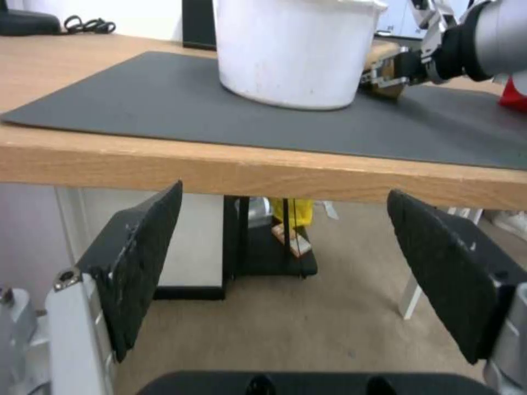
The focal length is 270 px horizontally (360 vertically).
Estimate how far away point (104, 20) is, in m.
0.720
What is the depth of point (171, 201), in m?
0.120
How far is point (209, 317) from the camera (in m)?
1.080
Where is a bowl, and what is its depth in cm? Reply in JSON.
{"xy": [296, 50], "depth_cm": 28.7}
